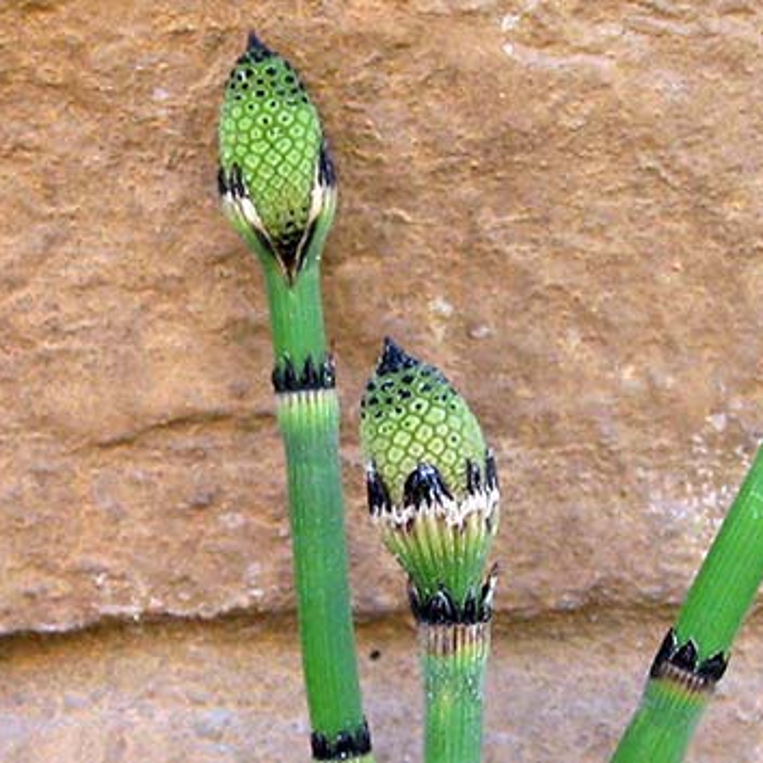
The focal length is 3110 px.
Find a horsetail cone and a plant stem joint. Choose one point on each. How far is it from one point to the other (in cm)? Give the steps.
Horsetail cone: pixel (431, 485), depth ≈ 27.9 cm
Plant stem joint: pixel (454, 608), depth ≈ 28.4 cm
Offset in the image plane ≈ 1.2 cm
Depth offset = 28.4 − 27.9 = 0.5 cm
Straight-line distance = √(offset in the image plane² + depth offset²) = √(1.2² + 0.5²) = 1.3 cm
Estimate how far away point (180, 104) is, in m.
0.318
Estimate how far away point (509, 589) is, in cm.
33.1
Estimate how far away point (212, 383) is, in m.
0.326
